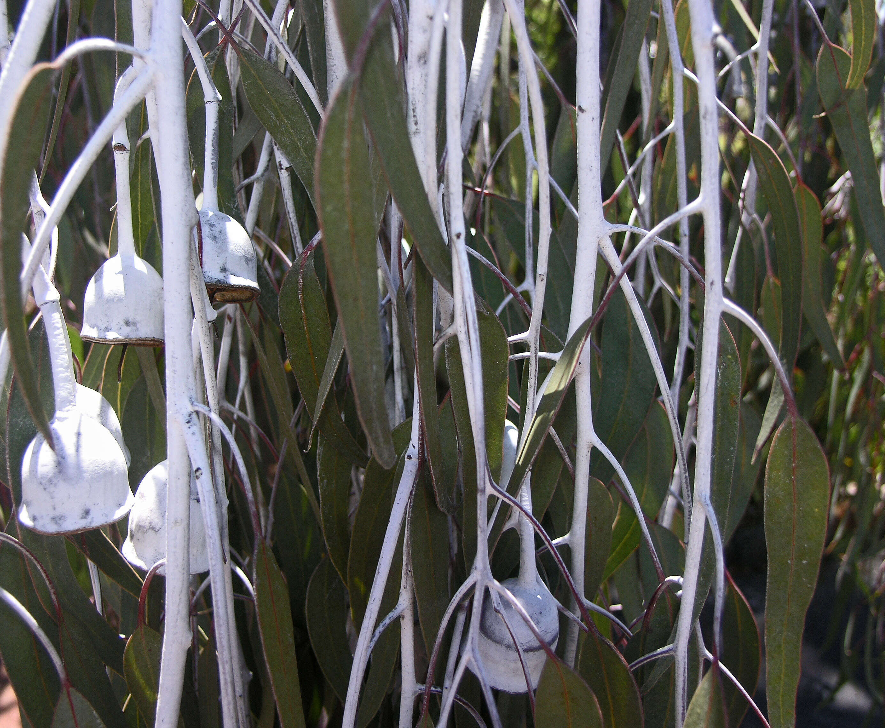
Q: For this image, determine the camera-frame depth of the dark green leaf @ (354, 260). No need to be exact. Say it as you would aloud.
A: twenty-two centimetres
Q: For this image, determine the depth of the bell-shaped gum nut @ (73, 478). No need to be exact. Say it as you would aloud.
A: twenty-six centimetres
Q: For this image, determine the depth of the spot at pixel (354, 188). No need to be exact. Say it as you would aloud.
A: twenty-two centimetres
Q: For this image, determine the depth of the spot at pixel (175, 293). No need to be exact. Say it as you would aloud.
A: twenty-four centimetres
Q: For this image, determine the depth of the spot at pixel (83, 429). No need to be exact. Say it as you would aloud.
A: twenty-six centimetres
